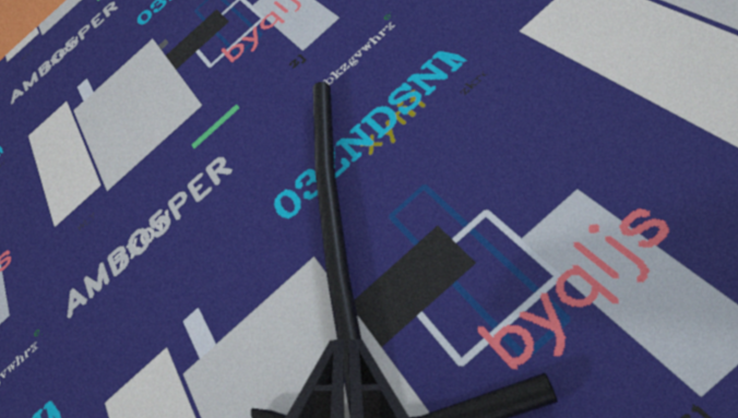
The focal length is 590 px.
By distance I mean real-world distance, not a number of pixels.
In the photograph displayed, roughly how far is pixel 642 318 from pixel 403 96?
0.093m

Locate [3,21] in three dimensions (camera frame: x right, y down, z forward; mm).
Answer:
(-235, -121, 372)

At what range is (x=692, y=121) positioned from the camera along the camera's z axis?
0.137 metres

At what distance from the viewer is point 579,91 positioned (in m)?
0.154

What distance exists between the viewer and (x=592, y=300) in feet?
0.415

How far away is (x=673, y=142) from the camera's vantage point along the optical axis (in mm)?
136

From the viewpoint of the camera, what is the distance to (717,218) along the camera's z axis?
0.124 m

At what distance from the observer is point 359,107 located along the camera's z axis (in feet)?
0.612

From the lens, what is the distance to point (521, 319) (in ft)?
0.430

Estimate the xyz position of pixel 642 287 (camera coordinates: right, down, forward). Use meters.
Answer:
(0.056, 0.016, 0.124)

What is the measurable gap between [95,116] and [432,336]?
0.637 feet

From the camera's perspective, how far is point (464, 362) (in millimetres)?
131

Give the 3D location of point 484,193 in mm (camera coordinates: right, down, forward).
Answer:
(29, -4, 151)

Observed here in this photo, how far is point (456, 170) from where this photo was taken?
0.519 ft
